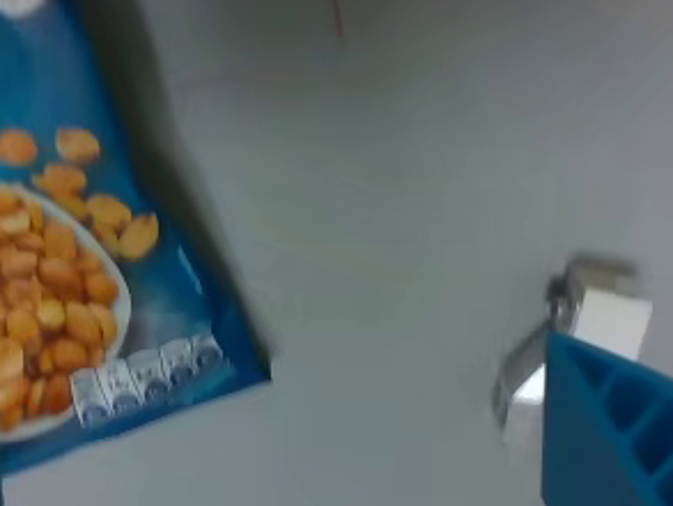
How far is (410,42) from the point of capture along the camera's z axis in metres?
0.39

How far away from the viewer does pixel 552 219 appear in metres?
0.41

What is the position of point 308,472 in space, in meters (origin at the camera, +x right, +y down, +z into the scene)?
(-0.009, 0.068, 0.430)

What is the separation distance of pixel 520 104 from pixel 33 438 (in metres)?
0.17

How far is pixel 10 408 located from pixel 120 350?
0.126 ft

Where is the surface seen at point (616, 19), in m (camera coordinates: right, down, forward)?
(0.076, -0.064, 0.387)

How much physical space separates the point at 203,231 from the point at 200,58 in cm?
5.0

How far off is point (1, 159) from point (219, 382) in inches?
3.59

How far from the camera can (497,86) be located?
0.39m

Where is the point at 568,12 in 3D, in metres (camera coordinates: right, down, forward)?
(0.063, -0.066, 0.386)

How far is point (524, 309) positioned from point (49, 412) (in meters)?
0.14

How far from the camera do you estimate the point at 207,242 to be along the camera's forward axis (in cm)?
40.1

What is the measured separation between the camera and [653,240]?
410 millimetres

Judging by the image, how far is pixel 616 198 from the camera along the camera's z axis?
15.95 inches

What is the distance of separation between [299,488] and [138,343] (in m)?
0.08

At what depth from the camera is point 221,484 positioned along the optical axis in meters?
0.43

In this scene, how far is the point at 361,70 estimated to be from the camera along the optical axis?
38.7 centimetres

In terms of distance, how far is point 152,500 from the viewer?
430mm
